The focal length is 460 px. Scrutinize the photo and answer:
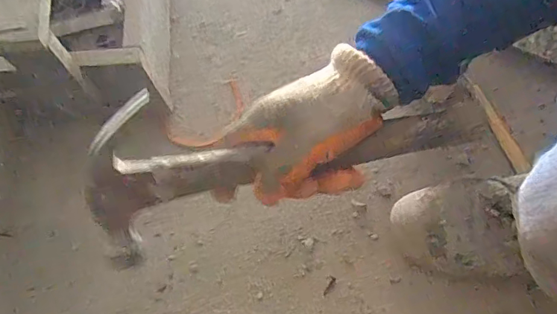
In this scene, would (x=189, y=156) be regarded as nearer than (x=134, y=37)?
Yes

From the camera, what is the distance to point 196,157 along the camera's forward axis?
34.6cm

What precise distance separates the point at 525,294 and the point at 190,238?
42.3 centimetres

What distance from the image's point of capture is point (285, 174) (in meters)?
0.331

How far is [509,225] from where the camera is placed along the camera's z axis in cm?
51.4

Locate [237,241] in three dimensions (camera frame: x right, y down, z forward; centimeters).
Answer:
(-5.2, 10.8, 58.3)

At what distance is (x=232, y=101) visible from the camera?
63.8 centimetres

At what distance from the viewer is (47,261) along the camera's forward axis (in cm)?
56.5

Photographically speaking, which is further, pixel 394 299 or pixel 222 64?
pixel 222 64

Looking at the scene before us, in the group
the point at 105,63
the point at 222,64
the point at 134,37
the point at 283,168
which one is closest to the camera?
the point at 283,168

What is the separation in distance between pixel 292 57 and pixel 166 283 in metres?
0.351

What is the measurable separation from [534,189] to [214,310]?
1.367 feet

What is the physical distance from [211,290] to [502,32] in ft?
1.391

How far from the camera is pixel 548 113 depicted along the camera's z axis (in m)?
0.628

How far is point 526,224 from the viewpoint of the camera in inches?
9.89

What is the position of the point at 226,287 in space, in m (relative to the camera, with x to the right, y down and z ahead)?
(-0.065, 0.162, 0.566)

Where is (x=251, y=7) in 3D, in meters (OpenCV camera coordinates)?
(-0.041, -0.223, 0.680)

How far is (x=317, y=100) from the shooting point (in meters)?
0.328

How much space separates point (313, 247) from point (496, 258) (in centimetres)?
21.2

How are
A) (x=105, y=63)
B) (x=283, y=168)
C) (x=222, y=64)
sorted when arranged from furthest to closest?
(x=222, y=64) → (x=105, y=63) → (x=283, y=168)

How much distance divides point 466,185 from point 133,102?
0.401 m

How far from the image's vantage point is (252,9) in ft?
2.226

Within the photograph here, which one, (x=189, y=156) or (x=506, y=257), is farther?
(x=506, y=257)
